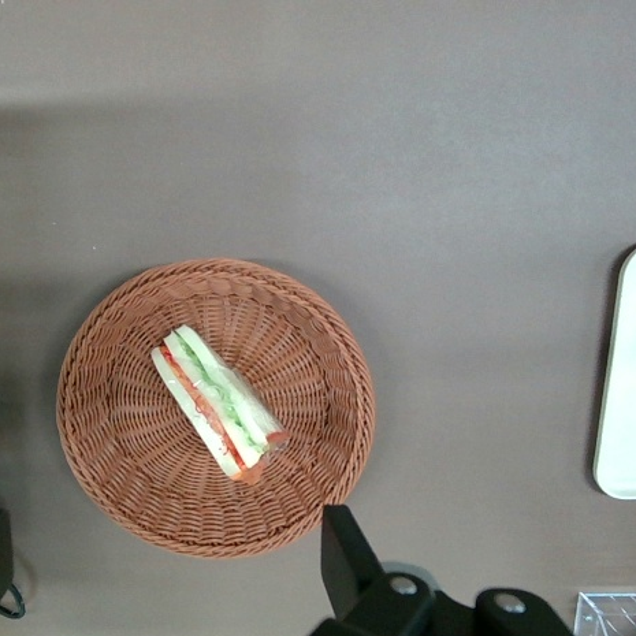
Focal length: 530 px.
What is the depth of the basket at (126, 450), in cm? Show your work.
Real size ≈ 29.3 cm
Edge pixels: (108, 515), (323, 299)
Apparent size = √((323 − 108)² + (515 − 299)²) = 305 px
Depth = focal length × real size ÷ apparent size = 530 × 29.3 ÷ 305 = 50.9 cm
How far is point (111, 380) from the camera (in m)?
0.527
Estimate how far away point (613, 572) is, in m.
0.574
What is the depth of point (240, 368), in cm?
51.2
